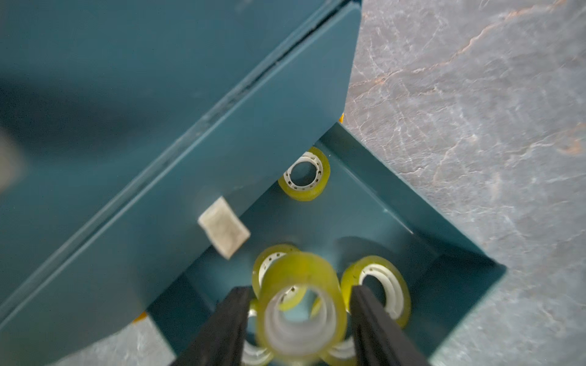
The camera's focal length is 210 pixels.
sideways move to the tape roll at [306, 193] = 1.0 centimeters right
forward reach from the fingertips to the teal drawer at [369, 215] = 9.5 centimeters
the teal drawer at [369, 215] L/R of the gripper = Right
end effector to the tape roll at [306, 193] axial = 10.1 centimeters
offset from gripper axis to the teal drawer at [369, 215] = 6.9 centimeters right, then 2.6 centimeters down
